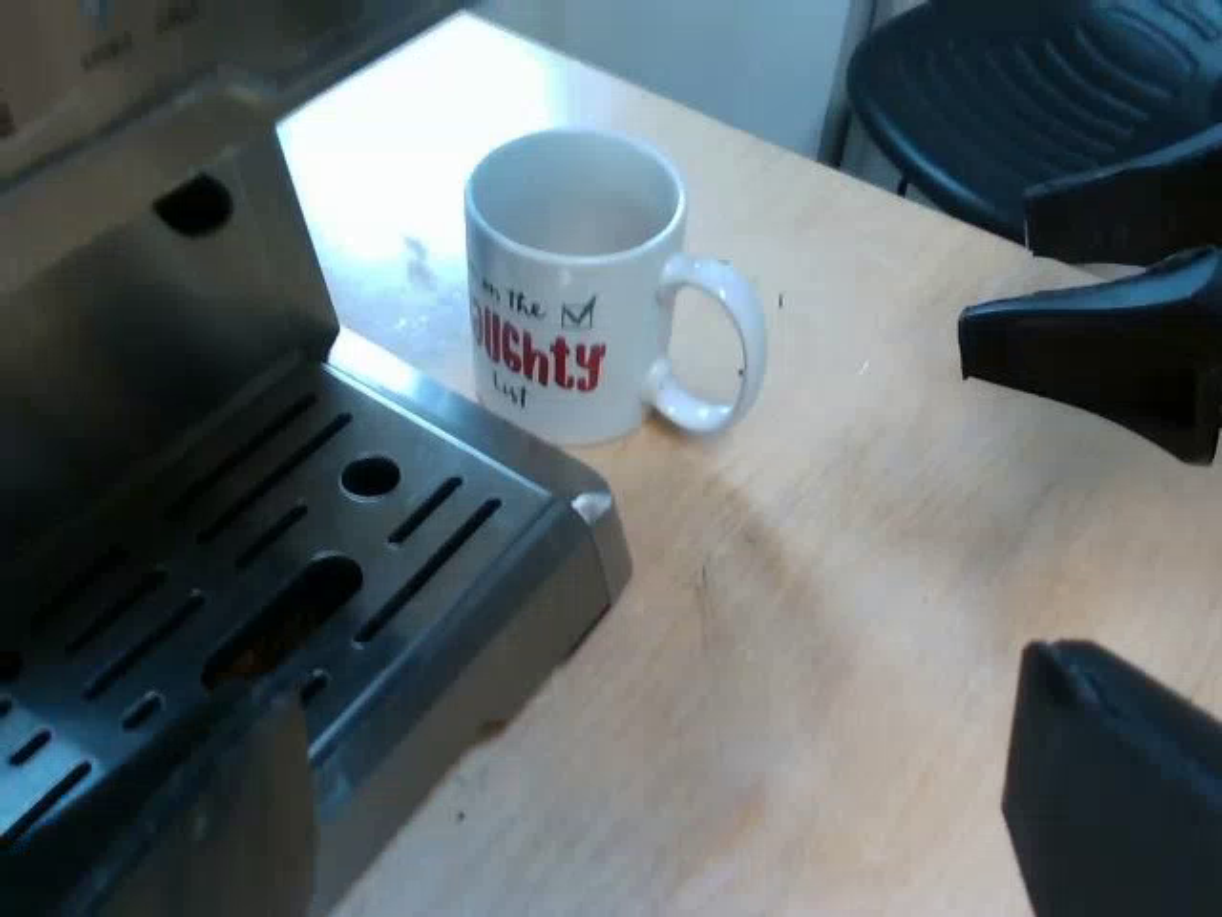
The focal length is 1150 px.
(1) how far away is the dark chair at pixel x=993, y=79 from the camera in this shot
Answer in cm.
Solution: 103.2 cm
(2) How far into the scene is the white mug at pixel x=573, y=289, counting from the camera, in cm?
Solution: 39.9 cm
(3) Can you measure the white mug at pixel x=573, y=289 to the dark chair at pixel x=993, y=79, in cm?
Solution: 77.7 cm
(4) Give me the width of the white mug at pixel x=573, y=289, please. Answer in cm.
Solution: 9.9 cm
